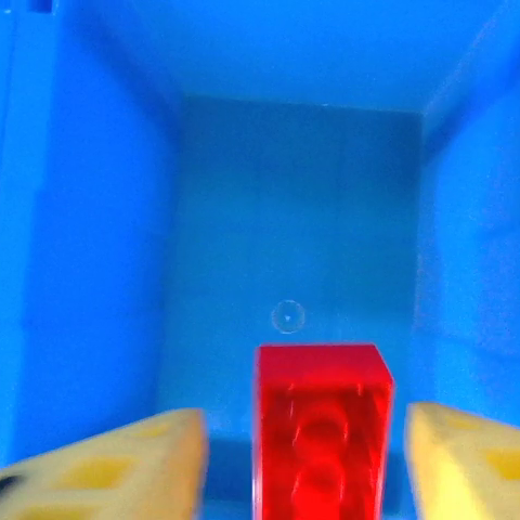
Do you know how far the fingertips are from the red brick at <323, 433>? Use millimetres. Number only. 6
